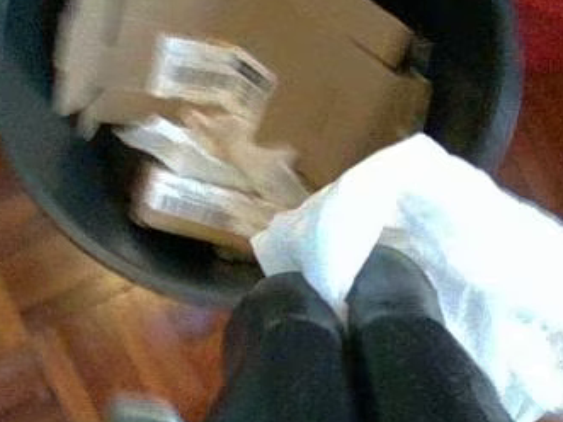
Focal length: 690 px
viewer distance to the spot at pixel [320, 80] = 48.6 centimeters
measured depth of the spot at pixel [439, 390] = 6.1 centimeters
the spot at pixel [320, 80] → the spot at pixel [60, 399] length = 40.4 centimeters
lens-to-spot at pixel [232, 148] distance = 48.3 centimeters
